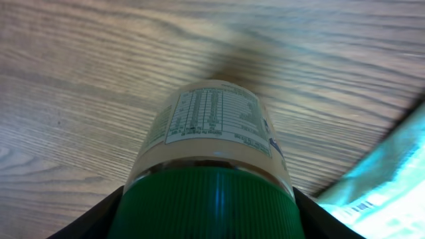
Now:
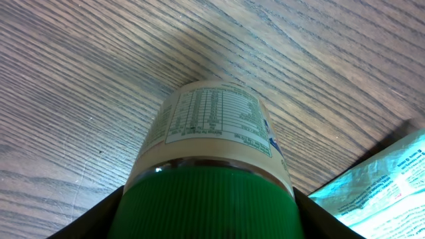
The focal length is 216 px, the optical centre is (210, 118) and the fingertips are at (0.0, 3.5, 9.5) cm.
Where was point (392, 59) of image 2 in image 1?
[392, 24]
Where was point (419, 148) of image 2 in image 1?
out of view
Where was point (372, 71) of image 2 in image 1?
[371, 43]
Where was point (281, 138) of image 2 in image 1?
[297, 128]
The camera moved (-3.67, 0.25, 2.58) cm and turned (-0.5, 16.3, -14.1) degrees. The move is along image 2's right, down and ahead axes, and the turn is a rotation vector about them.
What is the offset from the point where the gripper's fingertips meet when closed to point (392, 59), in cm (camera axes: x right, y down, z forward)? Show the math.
In image 1: (392, 24)
Lens distortion: small
Corrected for the turn = (392, 24) rotated by (0.5, -16.3, 14.1) degrees = (320, 71)
Disparity in x = 320 - 392 = -72 px
Pixels from centre = 320 - 210 = 110 px
Depth = (focal length * move right - pixels from centre * move ahead) / disparity = (216 * (-3.67) - 110 * 2.58) / (-72) = (-792.72 - 283.8) / (-72) = -1076.52 / (-72) = 15.0 cm
Right of the camera: about 12.8 cm
Down from the camera: about -4.2 cm
Offset = (right, down, depth) - fingertips = (12.8, -4.2, 15.0) - (0.0, 3.5, 9.5) = (12.8, -7.7, 5.5) cm
Would closing now pinch that exact spot? no
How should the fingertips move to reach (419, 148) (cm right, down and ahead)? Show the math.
In image 1: out of view, so can't triangulate
Estimated depth: about 14.0 cm
Right of the camera: about 13.7 cm
Down from the camera: about 1.9 cm
Offset = (right, down, depth) - fingertips = (13.7, 1.9, 14.0) - (0.0, 3.5, 9.5) = (13.7, -1.6, 4.5) cm
Would closing now pinch that exact spot? no
